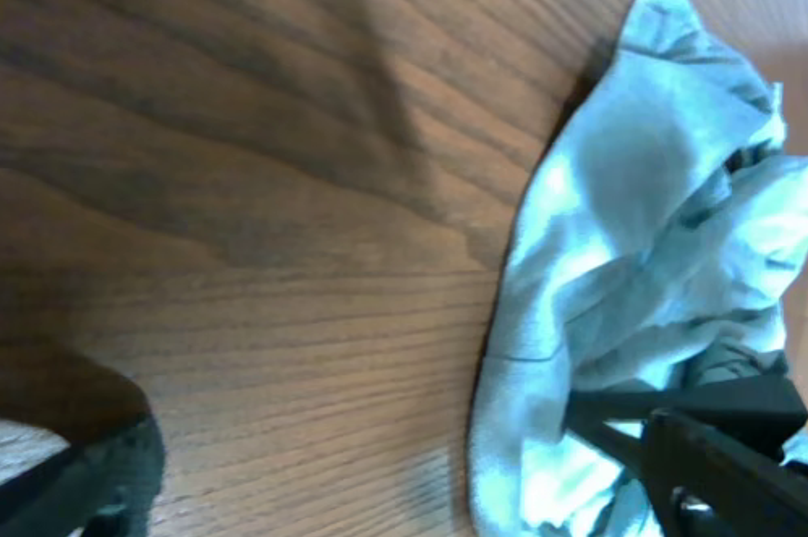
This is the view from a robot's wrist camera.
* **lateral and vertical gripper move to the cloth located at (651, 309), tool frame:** 9.4 centimeters to the right and 3.2 centimeters down
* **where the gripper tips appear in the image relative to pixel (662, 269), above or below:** below
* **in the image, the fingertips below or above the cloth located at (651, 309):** below
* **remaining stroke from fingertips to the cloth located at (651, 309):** 9.5 centimeters
